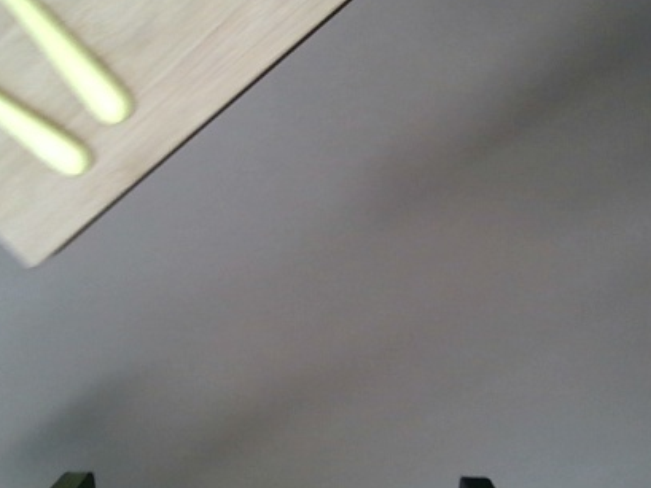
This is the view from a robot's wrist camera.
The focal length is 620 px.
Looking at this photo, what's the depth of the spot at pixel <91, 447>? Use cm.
about 51.6 centimetres
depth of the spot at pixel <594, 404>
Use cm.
about 45.0 centimetres
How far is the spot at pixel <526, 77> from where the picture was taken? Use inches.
about 14.4 inches
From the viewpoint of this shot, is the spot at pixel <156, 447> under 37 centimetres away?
no
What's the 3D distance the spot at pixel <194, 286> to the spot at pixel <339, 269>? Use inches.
about 4.2 inches
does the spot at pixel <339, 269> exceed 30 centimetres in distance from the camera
yes
